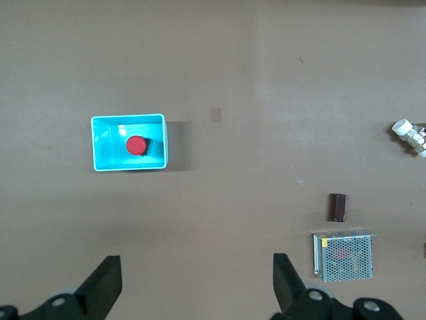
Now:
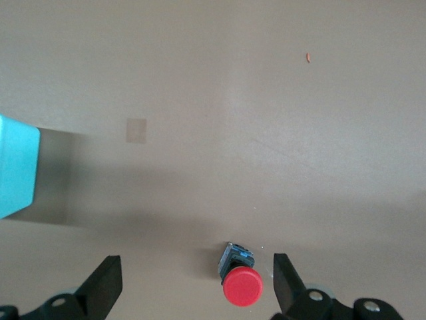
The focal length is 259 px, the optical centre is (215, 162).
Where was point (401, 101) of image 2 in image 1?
[357, 74]
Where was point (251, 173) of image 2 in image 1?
[280, 128]
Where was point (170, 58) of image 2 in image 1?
[227, 73]
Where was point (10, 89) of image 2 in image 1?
[147, 103]
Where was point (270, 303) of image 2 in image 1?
[301, 198]
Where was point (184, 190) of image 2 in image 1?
[245, 142]
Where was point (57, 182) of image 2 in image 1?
[178, 148]
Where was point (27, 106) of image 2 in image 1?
[157, 111]
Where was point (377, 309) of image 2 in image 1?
on the gripper
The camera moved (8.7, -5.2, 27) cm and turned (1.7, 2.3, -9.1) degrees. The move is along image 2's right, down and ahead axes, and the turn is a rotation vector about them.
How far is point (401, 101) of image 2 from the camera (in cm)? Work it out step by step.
Same point in image 1: (357, 74)
Lens distortion: small
With the camera's turn undone = (357, 74) rotated by (-1.7, -2.3, 9.1) degrees = (354, 106)
Shift in x = 354 - 401 = -47 px
Pixels from centre = 354 - 215 = 139 px
Depth = (focal length * move right - pixels from centre * move ahead) / shift = (259 * 8.7 - 139 * 27) / (-47) = (2253.3 - 3753) / (-47) = -1499.7 / (-47) = 31.9 cm
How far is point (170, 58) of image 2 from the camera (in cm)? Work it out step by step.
Same point in image 1: (227, 73)
Lens distortion: small
With the camera's turn undone = (227, 73) rotated by (-1.7, -2.3, 9.1) degrees = (230, 84)
Shift in x = 230 - 170 = 60 px
Pixels from centre = 230 - 215 = 15 px
Depth = (focal length * move right - pixels from centre * move ahead) / shift = (259 * 8.7 - 15 * 27) / 60 = (2253.3 - 405) / 60 = 1848.3 / 60 = 30.8 cm
